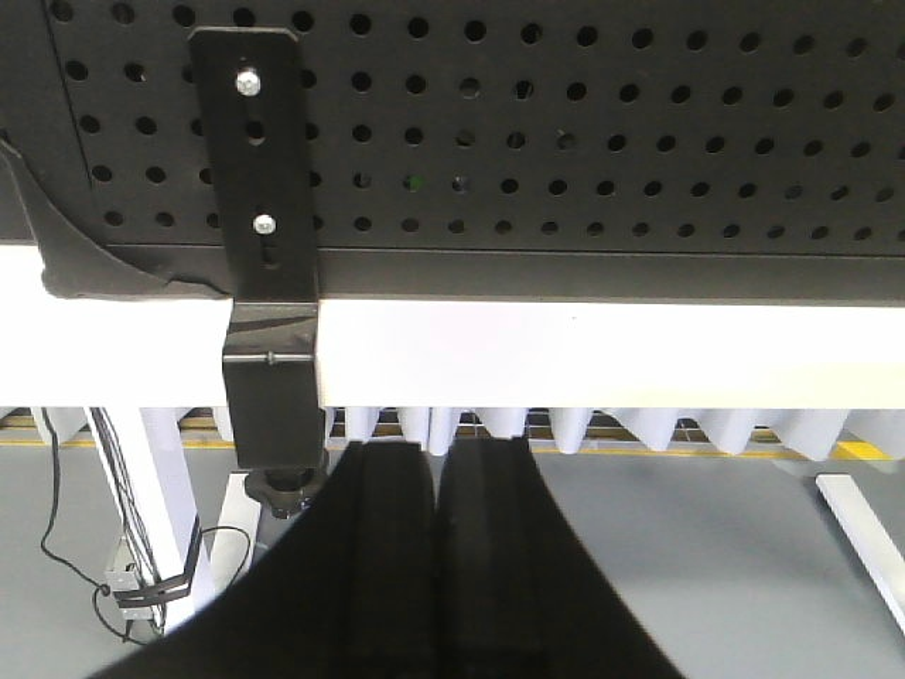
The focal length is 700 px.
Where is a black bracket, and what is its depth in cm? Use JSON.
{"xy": [246, 67], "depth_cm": 20.5}
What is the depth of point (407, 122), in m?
0.223
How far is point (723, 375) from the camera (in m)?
0.257
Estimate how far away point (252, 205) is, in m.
0.229
